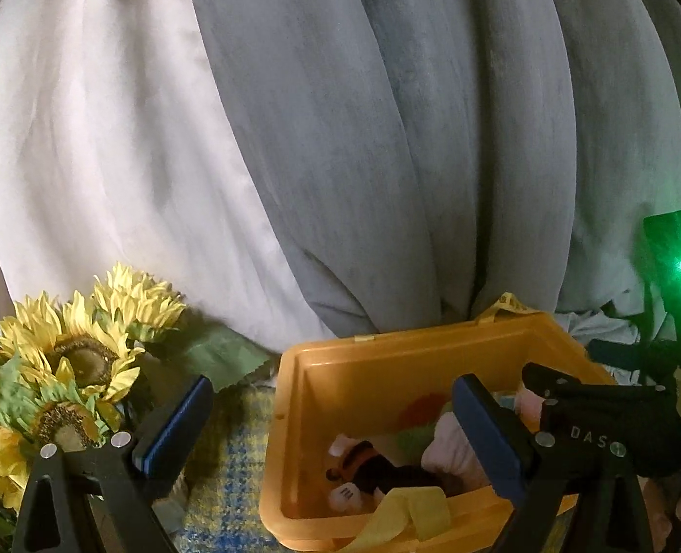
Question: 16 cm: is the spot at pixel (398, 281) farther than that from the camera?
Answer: Yes

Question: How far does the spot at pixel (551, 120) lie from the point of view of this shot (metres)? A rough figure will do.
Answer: 0.19 m

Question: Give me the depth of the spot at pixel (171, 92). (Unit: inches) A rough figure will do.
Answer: 9 in

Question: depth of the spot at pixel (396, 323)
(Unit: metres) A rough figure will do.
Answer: 0.30 m

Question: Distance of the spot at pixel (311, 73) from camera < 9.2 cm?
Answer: No

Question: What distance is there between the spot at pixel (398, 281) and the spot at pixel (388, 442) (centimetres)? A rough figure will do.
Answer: 18 cm

